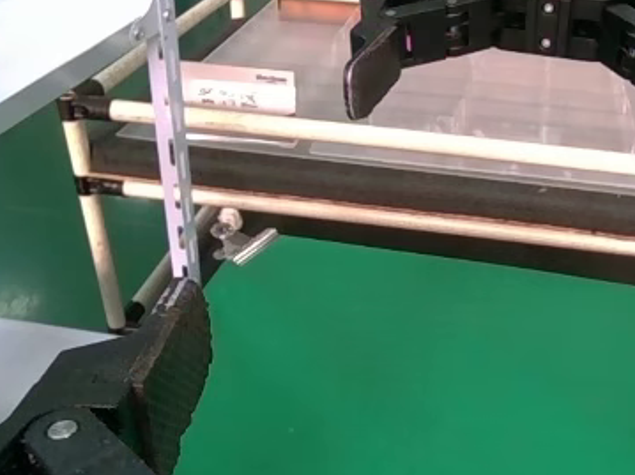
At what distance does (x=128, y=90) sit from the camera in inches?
47.80

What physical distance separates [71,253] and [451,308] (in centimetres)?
177.4

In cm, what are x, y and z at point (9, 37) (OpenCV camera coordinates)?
(-21.0, -13.8, 56.9)

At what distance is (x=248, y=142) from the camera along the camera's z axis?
3.459 feet

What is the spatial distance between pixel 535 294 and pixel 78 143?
0.656m

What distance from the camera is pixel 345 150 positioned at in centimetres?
102.6

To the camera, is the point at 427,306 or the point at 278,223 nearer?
the point at 427,306

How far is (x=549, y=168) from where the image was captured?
38.02 inches

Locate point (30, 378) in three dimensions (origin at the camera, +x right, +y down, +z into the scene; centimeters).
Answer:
(-28.5, 14.4, 81.3)

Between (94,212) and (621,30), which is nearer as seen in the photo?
(621,30)

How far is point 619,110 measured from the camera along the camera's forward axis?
3.670 feet

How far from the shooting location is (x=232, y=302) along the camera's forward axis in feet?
2.359

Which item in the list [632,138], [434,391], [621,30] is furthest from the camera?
[632,138]

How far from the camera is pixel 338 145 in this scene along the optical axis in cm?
103.0

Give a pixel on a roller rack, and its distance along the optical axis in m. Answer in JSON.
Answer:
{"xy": [462, 170], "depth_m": 0.988}

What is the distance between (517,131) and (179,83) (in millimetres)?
548

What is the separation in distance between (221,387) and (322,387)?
8.0 centimetres

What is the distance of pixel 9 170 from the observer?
2684mm
